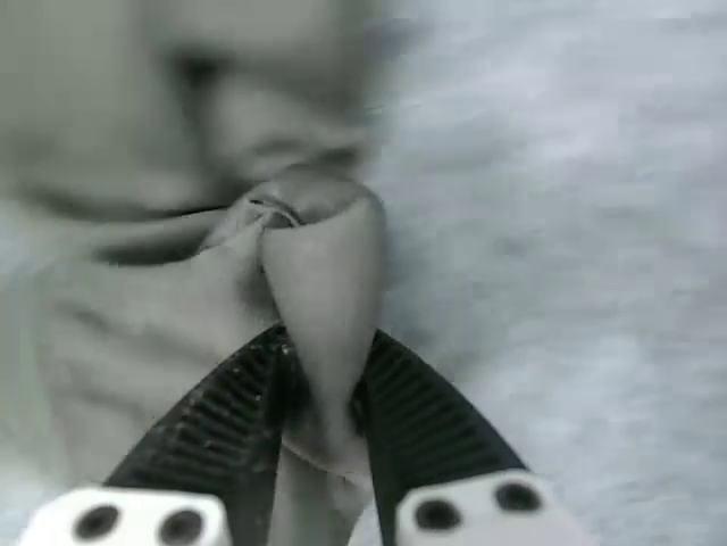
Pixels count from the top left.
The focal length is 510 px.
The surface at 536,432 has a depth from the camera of 17.3 centimetres.
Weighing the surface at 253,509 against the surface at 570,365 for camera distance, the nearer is the surface at 253,509.
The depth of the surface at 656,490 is 18.3 centimetres.
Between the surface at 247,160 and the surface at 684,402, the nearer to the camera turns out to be the surface at 247,160.
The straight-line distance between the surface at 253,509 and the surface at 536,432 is 11.7 centimetres.
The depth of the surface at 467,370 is 16.3 centimetres.
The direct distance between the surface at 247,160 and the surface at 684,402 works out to 15.3 centimetres.
